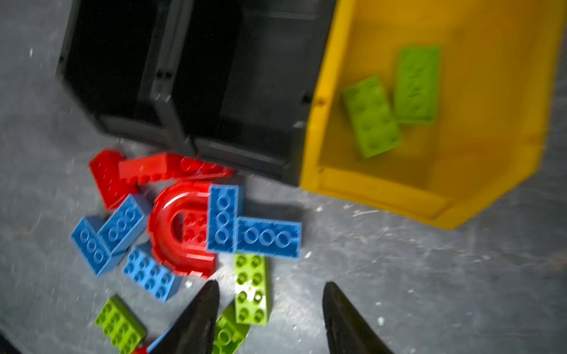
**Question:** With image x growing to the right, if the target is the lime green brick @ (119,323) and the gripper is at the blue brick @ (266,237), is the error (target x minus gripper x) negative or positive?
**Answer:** Negative

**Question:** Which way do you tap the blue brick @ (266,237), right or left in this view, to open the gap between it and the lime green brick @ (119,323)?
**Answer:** Right

